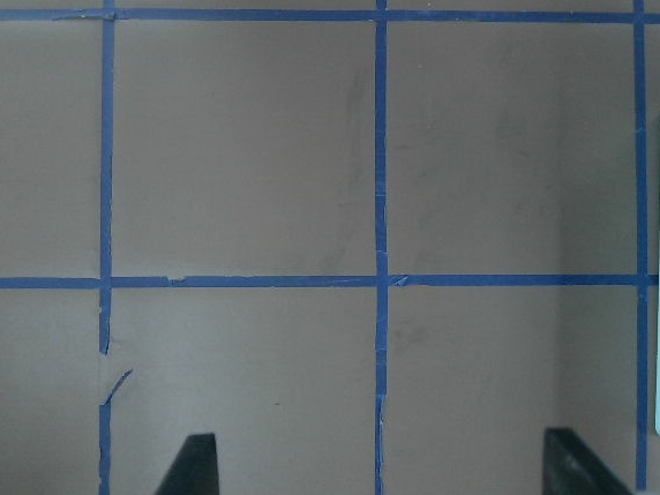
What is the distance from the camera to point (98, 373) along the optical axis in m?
0.479

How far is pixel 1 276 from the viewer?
47.9 cm

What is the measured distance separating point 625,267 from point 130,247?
17.66 inches

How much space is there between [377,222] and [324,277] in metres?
0.069

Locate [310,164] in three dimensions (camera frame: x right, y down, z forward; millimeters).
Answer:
(-17, -75, 480)

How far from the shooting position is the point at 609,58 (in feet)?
1.579

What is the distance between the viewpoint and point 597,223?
1.581ft

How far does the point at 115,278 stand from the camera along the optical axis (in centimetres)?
47.9

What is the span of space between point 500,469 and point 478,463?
0.068ft

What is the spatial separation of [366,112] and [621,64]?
0.239m

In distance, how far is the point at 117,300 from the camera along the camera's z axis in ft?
1.572

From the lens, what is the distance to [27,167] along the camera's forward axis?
18.83 inches

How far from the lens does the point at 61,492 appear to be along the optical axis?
47.9 cm

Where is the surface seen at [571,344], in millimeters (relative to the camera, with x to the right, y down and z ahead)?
(221, 88, 482)

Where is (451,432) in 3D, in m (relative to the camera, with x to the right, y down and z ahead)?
(0.110, 0.167, 0.482)

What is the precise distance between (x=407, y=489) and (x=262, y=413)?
0.149 m

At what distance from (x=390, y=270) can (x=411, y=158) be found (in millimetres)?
103

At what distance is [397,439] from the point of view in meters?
0.481
